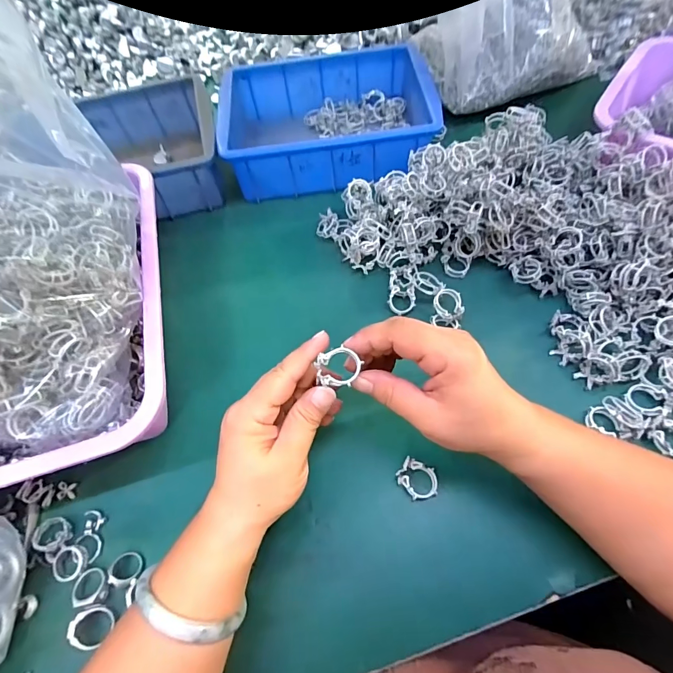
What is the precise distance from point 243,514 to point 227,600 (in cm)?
5.5

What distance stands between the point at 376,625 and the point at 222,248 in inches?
15.05

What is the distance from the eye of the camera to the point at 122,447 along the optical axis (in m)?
0.254

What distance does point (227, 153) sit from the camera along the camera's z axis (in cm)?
40.7

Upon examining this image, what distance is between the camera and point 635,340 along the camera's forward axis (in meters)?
0.324

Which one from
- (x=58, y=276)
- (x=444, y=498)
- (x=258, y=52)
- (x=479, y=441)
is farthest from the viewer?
(x=258, y=52)

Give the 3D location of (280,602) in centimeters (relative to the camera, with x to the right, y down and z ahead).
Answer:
(-3.9, 18.4, 26.6)

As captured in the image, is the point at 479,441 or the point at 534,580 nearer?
the point at 479,441

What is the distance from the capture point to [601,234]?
1.131 feet

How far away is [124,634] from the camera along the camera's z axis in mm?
218

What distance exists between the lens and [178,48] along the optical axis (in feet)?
1.991

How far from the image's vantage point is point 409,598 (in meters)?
0.267

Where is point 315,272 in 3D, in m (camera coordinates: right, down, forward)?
(-0.023, -0.069, 0.415)

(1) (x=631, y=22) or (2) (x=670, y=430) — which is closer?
(2) (x=670, y=430)

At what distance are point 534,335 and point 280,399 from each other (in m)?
0.248

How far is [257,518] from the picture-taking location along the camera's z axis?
0.755 ft

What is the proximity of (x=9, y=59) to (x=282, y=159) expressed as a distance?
44.8 centimetres

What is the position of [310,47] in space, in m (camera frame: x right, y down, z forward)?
(-0.038, -0.419, 0.557)

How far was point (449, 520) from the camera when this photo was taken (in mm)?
285

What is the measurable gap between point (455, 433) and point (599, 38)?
0.596 meters

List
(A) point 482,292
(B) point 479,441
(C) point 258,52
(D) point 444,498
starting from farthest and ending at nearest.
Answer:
1. (C) point 258,52
2. (A) point 482,292
3. (D) point 444,498
4. (B) point 479,441

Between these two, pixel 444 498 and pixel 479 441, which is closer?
pixel 479 441

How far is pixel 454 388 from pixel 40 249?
28.6cm
